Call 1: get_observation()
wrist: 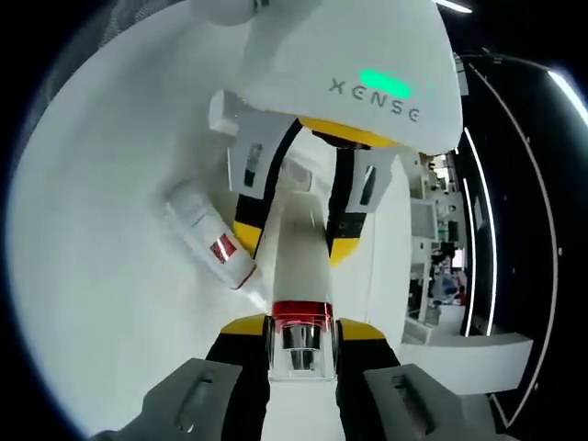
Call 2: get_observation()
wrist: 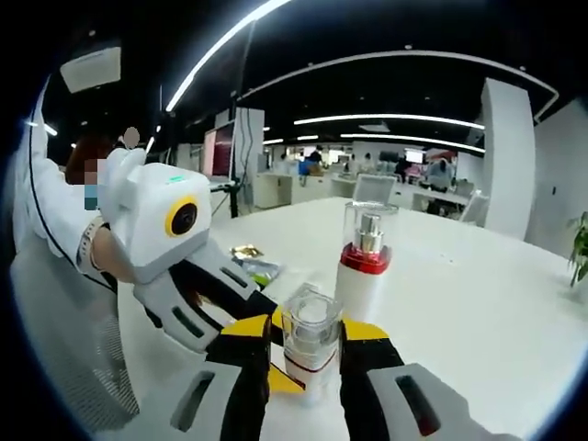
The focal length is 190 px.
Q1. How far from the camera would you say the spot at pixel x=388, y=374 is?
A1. 1.9 inches

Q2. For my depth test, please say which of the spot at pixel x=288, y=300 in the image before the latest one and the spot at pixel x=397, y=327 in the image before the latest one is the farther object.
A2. The spot at pixel x=397, y=327 in the image before the latest one

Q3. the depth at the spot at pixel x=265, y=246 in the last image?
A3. 18.6 inches

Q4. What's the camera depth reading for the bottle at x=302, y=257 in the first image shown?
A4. 5.0 inches

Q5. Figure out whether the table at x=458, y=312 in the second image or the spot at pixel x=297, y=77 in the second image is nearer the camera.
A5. The table at x=458, y=312 in the second image

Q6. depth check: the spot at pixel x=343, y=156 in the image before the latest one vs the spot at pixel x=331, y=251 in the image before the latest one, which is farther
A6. The spot at pixel x=331, y=251 in the image before the latest one

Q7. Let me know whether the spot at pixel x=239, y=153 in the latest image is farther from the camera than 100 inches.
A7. Yes

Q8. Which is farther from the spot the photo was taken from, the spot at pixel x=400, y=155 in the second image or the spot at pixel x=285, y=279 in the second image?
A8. The spot at pixel x=400, y=155 in the second image

